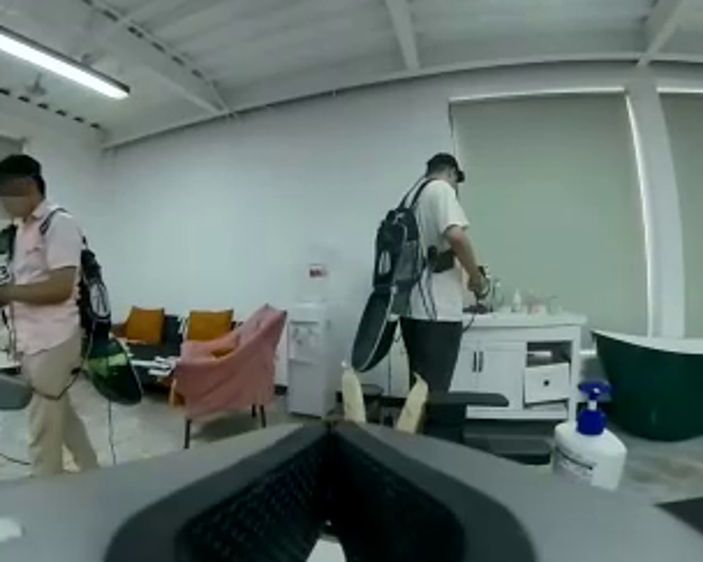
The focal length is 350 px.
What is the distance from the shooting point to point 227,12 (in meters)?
1.855

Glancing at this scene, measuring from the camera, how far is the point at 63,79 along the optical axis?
2.246 metres

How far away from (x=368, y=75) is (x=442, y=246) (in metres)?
1.744

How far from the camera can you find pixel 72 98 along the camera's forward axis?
8.449ft

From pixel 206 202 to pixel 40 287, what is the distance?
2.314 meters

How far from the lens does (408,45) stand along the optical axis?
209.1 centimetres

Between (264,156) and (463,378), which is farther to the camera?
(264,156)

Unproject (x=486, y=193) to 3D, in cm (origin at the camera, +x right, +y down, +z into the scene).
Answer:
(106.0, -67.3, 258.2)

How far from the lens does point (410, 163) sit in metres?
2.650

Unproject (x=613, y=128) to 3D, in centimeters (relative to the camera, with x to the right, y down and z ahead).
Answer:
(212.8, -117.9, 229.6)

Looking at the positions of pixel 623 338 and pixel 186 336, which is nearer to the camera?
pixel 623 338

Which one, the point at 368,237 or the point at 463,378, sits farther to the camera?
the point at 368,237

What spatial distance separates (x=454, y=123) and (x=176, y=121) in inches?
105.22

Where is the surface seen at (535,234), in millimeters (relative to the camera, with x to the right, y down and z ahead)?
(1407, -336, 2496)

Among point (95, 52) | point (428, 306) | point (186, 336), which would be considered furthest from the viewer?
point (186, 336)

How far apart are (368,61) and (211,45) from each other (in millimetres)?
1254

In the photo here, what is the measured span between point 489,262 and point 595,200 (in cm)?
98.3

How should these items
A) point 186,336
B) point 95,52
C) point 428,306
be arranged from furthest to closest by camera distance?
point 186,336 → point 95,52 → point 428,306

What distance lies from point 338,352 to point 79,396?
7.386 feet

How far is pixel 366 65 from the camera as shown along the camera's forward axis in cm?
252.5

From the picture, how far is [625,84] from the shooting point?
2.183m

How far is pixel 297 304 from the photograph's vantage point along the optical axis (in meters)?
2.597

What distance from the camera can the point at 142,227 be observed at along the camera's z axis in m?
3.394
